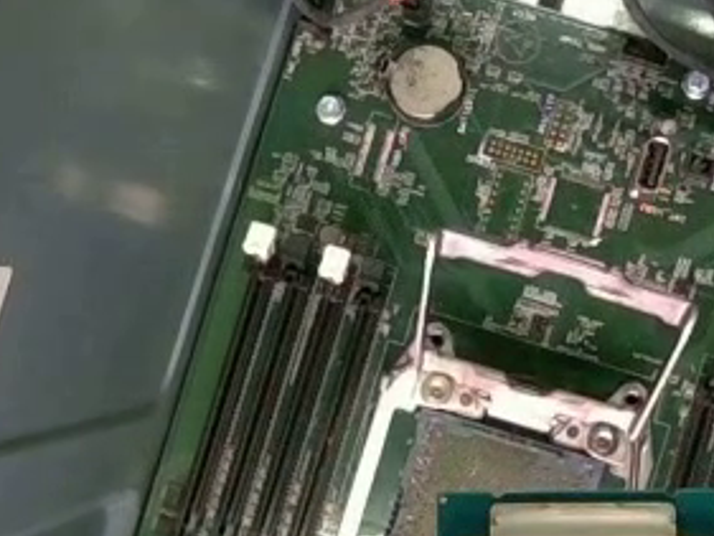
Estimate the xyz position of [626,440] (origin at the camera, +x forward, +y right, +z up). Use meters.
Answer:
(0.257, 0.071, -0.046)

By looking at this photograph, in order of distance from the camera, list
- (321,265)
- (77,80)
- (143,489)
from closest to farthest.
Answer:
(77,80) < (321,265) < (143,489)

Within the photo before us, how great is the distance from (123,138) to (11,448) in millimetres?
65

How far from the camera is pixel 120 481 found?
0.896ft

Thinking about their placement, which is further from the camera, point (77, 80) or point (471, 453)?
point (471, 453)

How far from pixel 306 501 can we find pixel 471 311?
0.223ft

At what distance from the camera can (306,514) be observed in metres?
0.277

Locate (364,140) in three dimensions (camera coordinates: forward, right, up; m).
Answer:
(0.281, 0.003, 0.035)

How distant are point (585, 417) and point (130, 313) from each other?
0.115m

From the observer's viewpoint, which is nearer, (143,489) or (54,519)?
(54,519)

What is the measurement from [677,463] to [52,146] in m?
0.172

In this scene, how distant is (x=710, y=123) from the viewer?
263 mm

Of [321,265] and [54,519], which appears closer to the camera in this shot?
[54,519]

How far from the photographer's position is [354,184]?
28.1 cm

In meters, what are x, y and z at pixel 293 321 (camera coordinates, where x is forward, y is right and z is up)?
(0.278, -0.016, -0.014)

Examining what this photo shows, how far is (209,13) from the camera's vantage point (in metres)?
0.232

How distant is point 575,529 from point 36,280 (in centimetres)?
10.9

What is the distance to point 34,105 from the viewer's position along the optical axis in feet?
0.571

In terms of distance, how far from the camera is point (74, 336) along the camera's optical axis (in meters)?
0.219

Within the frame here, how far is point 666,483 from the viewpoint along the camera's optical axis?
260 millimetres

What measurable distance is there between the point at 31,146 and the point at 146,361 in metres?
0.097

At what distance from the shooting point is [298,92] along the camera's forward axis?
28.5cm

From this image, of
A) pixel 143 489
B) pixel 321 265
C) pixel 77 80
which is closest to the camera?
pixel 77 80
